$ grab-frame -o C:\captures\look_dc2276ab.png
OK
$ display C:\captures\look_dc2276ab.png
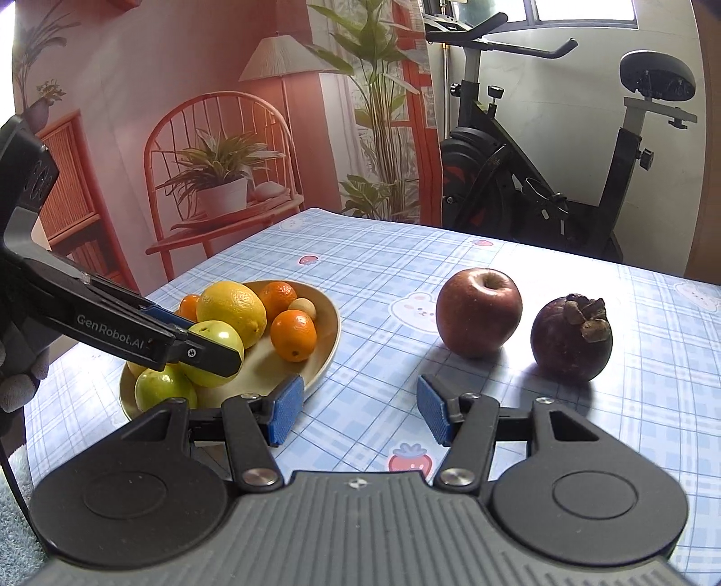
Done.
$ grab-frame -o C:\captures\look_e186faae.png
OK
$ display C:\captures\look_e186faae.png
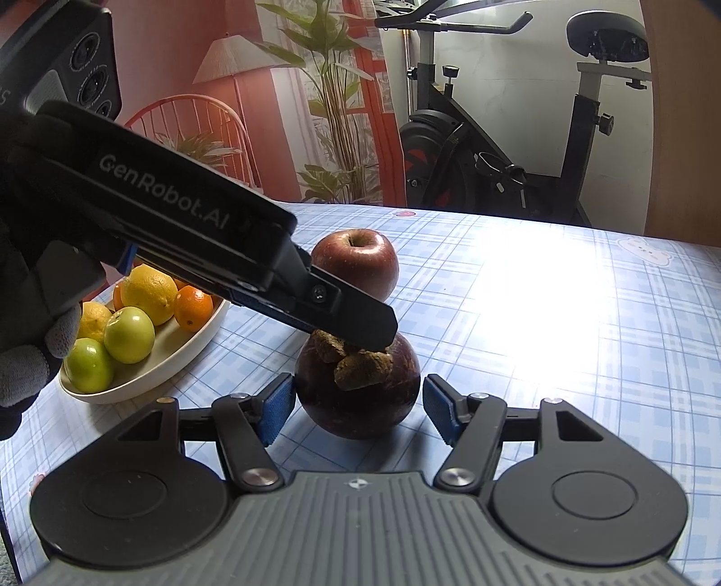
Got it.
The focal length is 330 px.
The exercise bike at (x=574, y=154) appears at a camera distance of 659 mm.
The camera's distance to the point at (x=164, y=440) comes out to 63 mm.
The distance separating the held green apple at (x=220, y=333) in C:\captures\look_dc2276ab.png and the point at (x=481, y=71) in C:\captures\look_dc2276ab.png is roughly 1457 mm.
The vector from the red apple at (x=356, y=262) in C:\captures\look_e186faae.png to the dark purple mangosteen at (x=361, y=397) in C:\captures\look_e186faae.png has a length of 112 mm.
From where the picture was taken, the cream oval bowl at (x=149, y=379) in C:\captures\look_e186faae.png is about 195 mm away.
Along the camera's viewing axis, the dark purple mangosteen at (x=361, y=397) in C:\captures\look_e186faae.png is 119 mm out.
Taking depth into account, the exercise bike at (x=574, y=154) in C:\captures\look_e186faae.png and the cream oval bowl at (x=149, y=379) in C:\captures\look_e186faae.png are 926 mm apart.
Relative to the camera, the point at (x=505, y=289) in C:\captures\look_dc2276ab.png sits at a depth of 216 mm.
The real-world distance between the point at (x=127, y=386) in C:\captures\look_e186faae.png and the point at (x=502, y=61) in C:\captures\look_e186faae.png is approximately 1381 mm.
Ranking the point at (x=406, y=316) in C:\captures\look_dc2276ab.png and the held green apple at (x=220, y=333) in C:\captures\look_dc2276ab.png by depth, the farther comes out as the point at (x=406, y=316) in C:\captures\look_dc2276ab.png.
